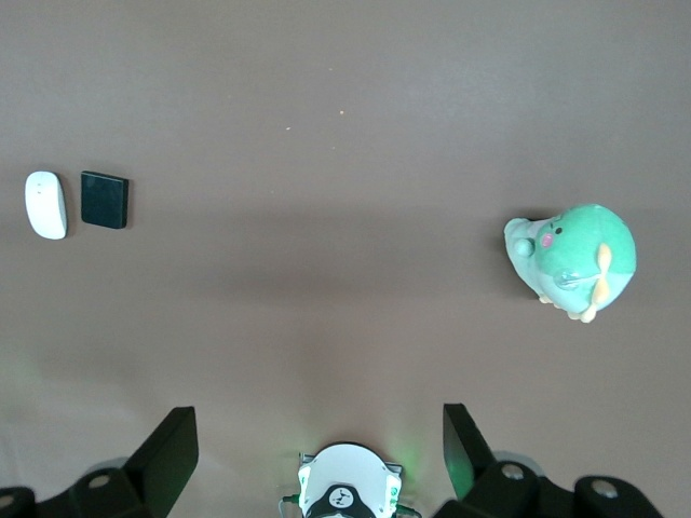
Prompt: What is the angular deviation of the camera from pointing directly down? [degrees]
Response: 18

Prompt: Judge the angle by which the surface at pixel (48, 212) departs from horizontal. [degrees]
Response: 10

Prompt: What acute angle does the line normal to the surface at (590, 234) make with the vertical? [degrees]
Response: 33

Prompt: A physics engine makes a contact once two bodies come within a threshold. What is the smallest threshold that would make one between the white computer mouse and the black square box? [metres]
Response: 0.033

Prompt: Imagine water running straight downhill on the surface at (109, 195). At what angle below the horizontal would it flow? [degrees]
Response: 0

